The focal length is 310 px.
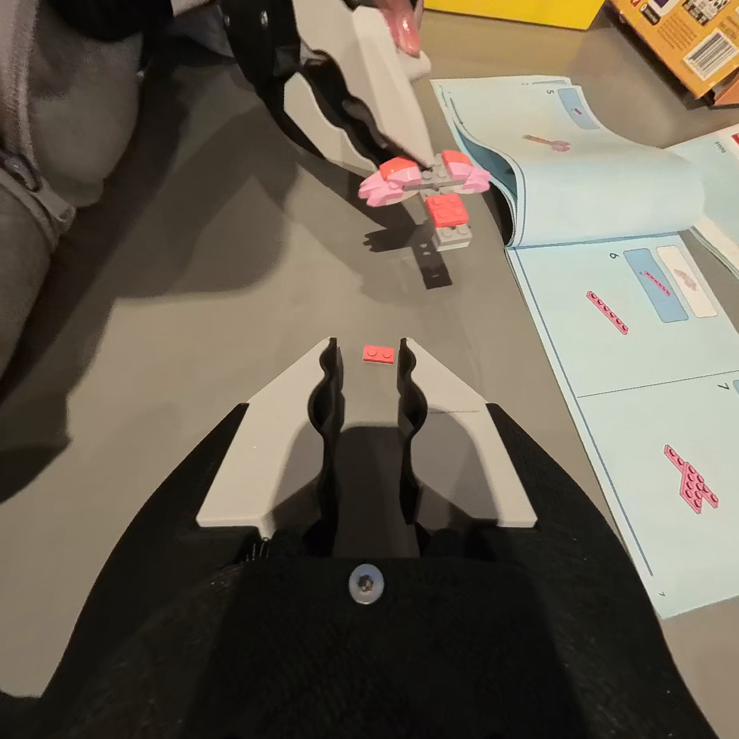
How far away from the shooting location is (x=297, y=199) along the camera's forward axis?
0.665 ft

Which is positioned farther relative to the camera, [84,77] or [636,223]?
[636,223]

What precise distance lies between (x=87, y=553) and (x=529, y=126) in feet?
1.245

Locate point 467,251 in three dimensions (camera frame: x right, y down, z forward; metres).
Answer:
(0.062, -0.075, 0.198)

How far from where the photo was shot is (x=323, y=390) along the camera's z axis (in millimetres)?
103

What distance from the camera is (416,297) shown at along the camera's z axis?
0.182 meters

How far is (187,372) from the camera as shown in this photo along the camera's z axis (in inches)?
6.13

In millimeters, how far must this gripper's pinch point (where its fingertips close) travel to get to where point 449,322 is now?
54

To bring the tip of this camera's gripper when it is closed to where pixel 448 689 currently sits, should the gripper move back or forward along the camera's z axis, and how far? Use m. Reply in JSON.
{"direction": "back", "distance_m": 0.113}

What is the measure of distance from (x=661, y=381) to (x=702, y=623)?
111 millimetres

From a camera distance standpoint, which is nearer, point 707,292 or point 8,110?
point 8,110

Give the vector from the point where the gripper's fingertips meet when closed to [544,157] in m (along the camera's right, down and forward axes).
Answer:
(0.109, -0.117, 0.039)

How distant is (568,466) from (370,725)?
15.1 centimetres

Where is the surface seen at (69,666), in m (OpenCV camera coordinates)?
(-0.043, 0.043, 0.045)

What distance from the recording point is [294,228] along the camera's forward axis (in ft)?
0.637

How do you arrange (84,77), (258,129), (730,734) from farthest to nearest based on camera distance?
(258,129), (84,77), (730,734)

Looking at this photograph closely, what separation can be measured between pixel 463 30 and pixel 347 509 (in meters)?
0.430

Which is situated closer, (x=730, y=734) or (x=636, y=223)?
(x=730, y=734)

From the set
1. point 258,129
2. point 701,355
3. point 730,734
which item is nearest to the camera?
point 730,734

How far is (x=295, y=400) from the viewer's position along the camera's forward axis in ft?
0.314

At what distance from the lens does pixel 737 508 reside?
15.0 cm

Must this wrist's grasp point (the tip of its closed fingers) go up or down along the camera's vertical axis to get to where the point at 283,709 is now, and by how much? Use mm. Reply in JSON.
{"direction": "down", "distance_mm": 56}

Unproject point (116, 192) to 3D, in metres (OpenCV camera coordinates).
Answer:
(-0.160, -0.112, 0.195)

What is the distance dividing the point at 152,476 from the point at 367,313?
0.129 meters

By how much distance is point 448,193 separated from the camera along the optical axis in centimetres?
15.1

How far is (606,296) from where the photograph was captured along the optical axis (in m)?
0.191

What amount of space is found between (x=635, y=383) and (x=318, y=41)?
23.6 centimetres
